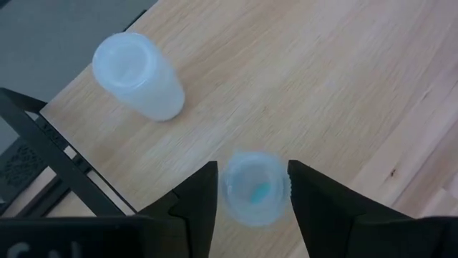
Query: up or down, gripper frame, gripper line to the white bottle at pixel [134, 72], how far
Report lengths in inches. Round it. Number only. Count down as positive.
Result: -2
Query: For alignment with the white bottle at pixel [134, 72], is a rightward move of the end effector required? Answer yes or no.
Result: No
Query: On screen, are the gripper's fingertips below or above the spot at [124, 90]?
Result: Below
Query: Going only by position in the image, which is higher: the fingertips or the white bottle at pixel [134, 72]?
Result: The white bottle at pixel [134, 72]
